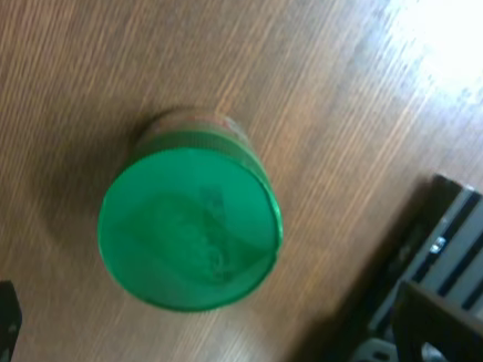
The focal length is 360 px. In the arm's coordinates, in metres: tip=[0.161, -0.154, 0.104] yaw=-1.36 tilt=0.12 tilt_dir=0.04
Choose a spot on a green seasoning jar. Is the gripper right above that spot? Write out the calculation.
Green seasoning jar: at (188, 228)
Going straight down, the gripper lands at: (207, 238)
Gap right in the picture ≈ -0.007 m
Gap up in the picture ≈ 0.005 m
Picture right, in the arm's axes = (cos(yaw), sin(yaw)) = (cos(-1.36), sin(-1.36)) = (0.209, -0.978)
Picture up, in the arm's axes = (-sin(yaw), cos(yaw)) = (0.978, 0.209)
Move = gap right · picture right + gap up · picture up = -0.007 · (0.209, -0.978) + 0.005 · (0.978, 0.209) = (0.003, 0.008) m
Goal = tip + move = (0.161, -0.154) + (0.003, 0.008) = (0.164, -0.146) m
Length of the move = √(0.003² + 0.008²) = 0.009 m
Lined up (within 0.02 m)? 0.009 < 0.02, so yes
